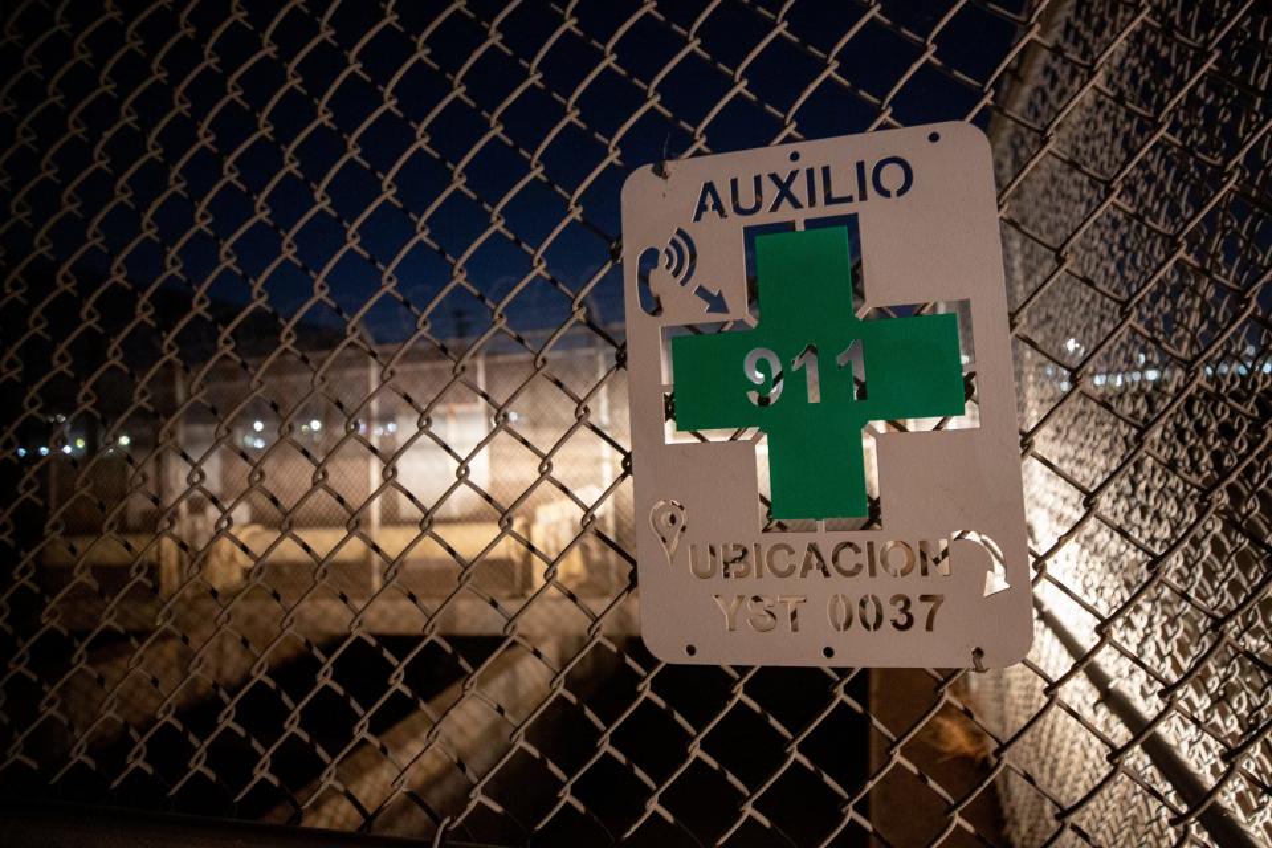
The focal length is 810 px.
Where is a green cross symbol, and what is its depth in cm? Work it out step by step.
Location: (815, 372)
Edge pixels: (675, 394), (958, 351)
Apparent size = sqrt((958 - 675)**2 + (394 - 351)**2) = 286 px
Real size ~ 22.5 cm
Depth = focal length * real size / apparent size = 810 * 22.5 / 286 = 63.7 cm
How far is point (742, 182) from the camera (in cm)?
66.6
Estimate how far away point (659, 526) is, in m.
0.671
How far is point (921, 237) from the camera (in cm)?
63.5
